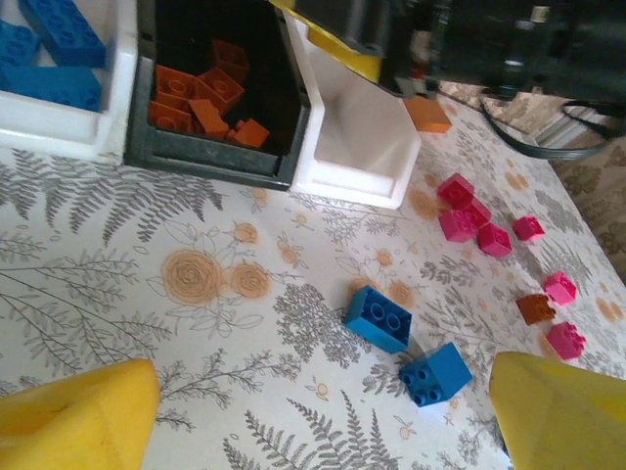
- Which half of the photo would you search to find the black container seen at (177, 29), left or right?
- Left
- To push the black container seen at (177, 29) off the nearer of the photo's left and right edges, which side of it do I poke, right or left?
- Right
